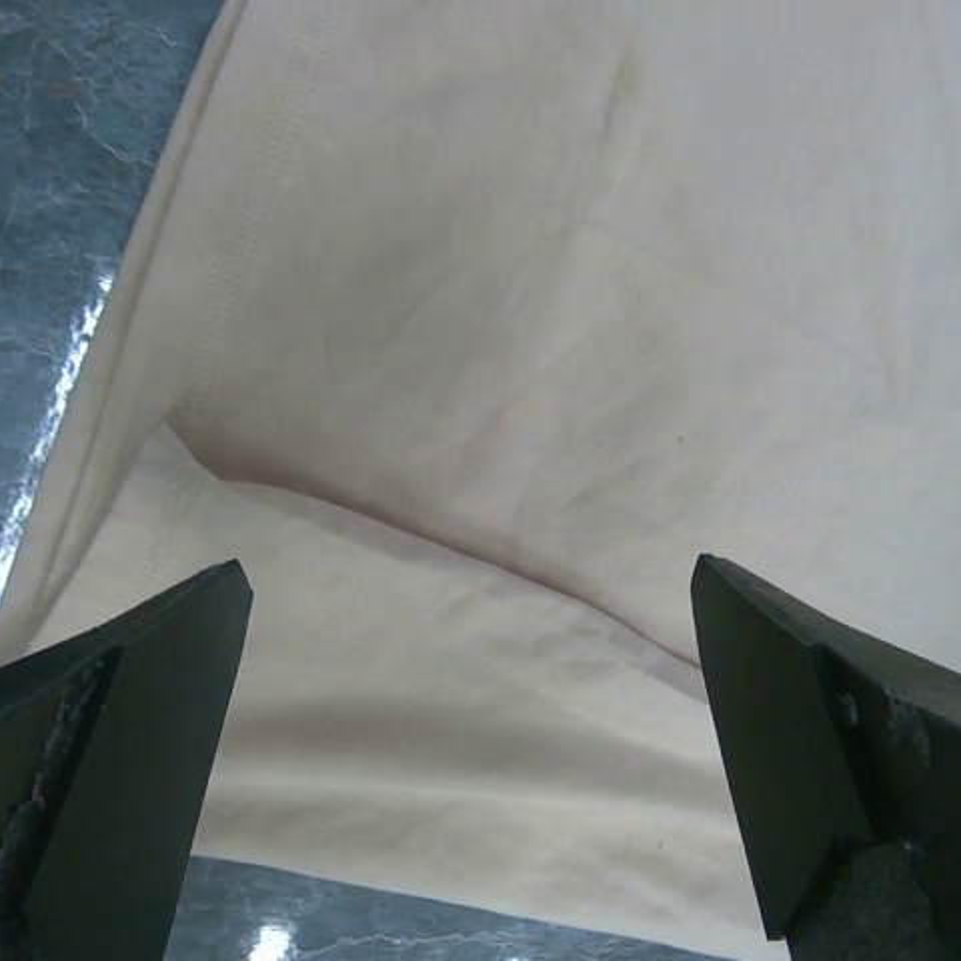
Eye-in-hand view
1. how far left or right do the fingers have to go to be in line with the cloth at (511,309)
The TCP must translate sideways to align with the cloth at (511,309), by 1.3 cm right.
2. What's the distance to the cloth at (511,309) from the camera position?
The depth at the cloth at (511,309) is 23.9 cm.
